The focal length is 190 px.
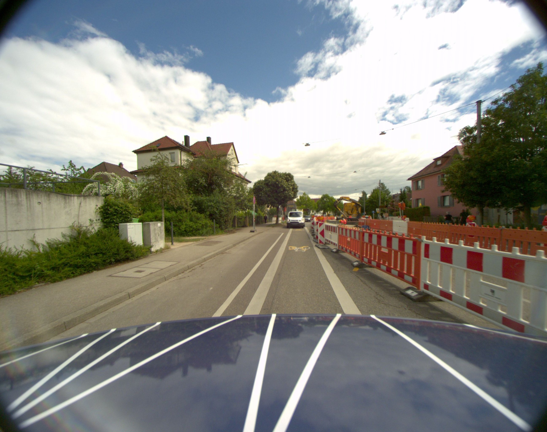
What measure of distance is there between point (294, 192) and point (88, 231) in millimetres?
22201

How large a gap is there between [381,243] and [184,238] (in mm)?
11856

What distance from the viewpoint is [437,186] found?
86.9 ft

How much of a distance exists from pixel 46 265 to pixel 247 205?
1425cm

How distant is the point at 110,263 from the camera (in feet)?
17.4

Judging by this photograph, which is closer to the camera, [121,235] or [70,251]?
[70,251]

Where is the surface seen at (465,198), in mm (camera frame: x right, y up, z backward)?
(14197, 1482, -14259)

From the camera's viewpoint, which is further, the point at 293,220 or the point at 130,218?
the point at 293,220

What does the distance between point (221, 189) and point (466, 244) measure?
684 inches

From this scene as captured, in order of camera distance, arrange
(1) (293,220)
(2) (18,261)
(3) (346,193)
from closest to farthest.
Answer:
(2) (18,261)
(1) (293,220)
(3) (346,193)

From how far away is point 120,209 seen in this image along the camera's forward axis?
6414mm

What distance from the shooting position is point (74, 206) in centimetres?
521

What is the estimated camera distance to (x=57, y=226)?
4.85 meters

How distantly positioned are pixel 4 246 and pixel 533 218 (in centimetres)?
2995

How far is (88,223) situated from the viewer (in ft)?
18.3

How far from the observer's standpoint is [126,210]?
6.49 m

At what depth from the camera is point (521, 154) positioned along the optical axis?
12133mm

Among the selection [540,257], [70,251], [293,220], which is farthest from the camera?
[293,220]

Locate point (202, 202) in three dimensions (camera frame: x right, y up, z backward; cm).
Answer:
(-538, 118, -1428)

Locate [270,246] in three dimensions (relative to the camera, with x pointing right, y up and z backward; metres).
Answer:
(-0.21, -1.51, -10.35)

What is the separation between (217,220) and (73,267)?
34.1ft

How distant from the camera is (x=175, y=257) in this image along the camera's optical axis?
731 centimetres

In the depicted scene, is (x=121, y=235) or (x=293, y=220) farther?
(x=293, y=220)
